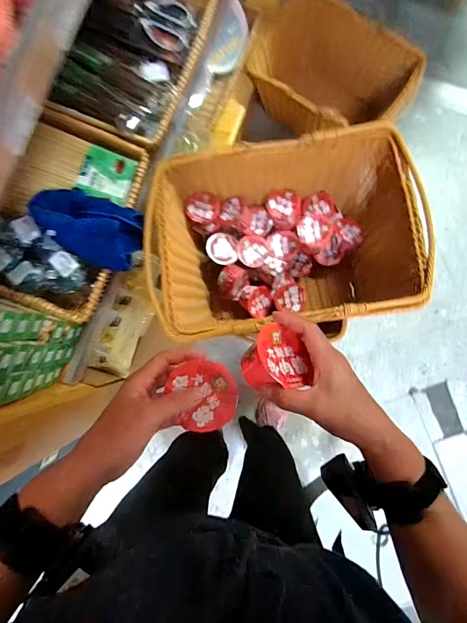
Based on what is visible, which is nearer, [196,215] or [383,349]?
[196,215]

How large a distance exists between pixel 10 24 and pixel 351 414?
0.460m

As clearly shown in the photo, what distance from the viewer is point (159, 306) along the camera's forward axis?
1.994 ft

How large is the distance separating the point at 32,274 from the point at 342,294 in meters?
0.642

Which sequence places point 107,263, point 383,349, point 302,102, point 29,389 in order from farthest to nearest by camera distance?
point 383,349 > point 302,102 > point 107,263 > point 29,389

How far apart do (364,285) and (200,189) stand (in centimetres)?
41.8

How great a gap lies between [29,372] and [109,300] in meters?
0.279

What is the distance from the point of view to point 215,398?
0.335 m

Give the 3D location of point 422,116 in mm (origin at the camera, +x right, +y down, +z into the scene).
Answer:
(720, -743, 1341)

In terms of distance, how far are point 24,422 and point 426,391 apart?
1235mm

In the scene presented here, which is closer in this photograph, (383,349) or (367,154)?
(367,154)

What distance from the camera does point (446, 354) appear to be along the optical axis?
125.2cm

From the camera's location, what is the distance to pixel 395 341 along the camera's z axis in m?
1.238

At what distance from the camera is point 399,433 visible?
0.321m

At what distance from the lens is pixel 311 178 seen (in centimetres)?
77.1

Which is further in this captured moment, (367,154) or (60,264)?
(367,154)

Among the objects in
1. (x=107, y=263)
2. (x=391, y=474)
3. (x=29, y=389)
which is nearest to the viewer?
(x=391, y=474)

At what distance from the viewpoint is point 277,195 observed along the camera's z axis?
0.762 metres

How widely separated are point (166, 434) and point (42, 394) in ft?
2.426

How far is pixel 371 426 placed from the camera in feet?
1.037

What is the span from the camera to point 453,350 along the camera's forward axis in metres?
1.247

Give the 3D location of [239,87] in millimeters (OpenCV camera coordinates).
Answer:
(18, -711, 1119)

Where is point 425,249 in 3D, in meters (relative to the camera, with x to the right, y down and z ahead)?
(0.325, -0.105, 0.598)
